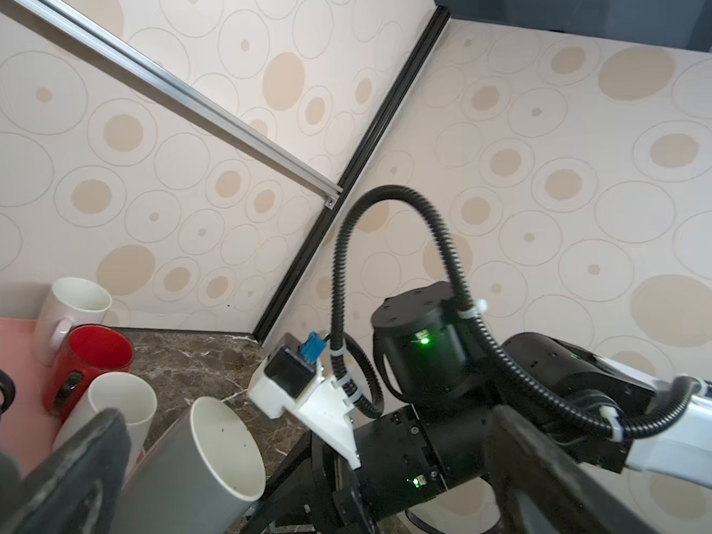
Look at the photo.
### Estimate depth: the handle at (75,376).
Its depth is about 42.5 cm.

### How much left-right adjustment before the fingers are lined up with the handle at (75,376)?
Best guess: 26.7 cm to the left.

